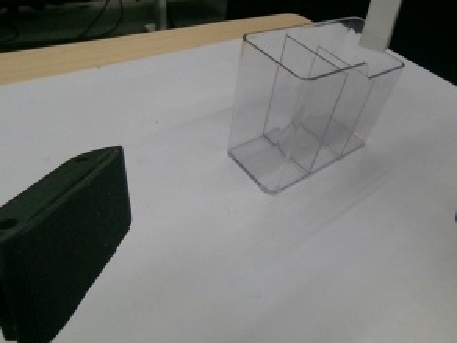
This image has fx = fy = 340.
is the organizer thinner than 0.06m across
Answer:
No.
Need depth of the organizer from the camera. Answer in a sentence.
Answer:
I'd estimate 0.199m.
